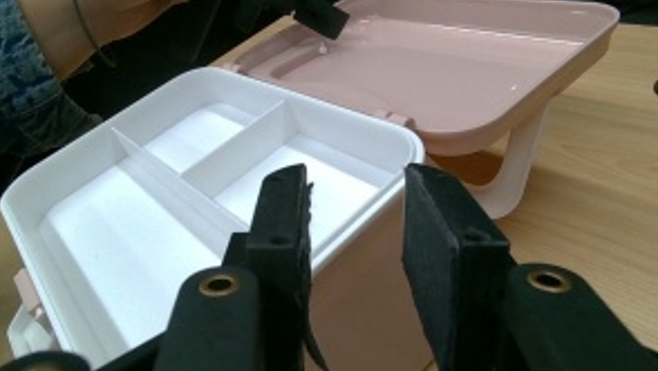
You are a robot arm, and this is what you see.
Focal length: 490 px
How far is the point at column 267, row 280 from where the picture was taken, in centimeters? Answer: About 7.4 centimeters.
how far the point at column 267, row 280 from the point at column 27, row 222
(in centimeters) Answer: About 26.1 centimeters.
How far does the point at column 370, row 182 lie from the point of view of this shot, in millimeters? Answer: About 232 millimeters.
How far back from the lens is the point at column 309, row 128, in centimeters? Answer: About 26.8 centimeters.
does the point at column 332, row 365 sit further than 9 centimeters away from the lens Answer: Yes.
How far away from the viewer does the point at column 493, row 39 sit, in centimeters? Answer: About 33.4 centimeters.
